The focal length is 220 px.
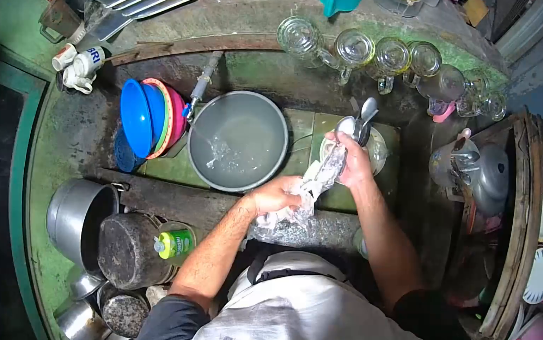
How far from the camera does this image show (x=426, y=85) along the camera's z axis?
0.38 meters

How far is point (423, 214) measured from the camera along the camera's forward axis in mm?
603

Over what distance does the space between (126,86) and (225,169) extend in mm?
549

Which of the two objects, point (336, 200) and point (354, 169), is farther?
point (336, 200)

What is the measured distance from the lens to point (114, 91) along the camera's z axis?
87.1 centimetres

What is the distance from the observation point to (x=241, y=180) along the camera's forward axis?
0.77 metres

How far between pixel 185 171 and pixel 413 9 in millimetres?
1052

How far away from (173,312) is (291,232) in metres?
0.47

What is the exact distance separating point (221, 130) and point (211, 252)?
51.5 cm

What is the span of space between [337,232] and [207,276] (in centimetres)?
45.0

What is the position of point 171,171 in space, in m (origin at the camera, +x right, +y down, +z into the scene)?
(-0.488, 0.003, 0.979)

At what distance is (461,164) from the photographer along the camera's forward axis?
483 mm

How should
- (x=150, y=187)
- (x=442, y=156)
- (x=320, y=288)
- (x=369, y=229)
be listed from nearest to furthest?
(x=320, y=288) < (x=369, y=229) < (x=442, y=156) < (x=150, y=187)

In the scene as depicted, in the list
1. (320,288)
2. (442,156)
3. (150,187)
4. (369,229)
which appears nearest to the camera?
(320,288)

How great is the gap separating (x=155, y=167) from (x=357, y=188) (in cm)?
96.4

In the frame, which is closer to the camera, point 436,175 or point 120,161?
point 436,175

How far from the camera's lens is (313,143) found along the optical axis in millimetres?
892

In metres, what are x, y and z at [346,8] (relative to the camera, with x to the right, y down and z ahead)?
(0.150, -0.331, 0.330)

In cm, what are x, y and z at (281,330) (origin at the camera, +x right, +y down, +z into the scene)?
(1.0, 19.2, 20.8)

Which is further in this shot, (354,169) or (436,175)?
(436,175)

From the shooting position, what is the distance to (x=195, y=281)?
33.6 centimetres

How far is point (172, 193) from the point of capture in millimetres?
751

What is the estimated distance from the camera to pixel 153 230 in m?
0.69
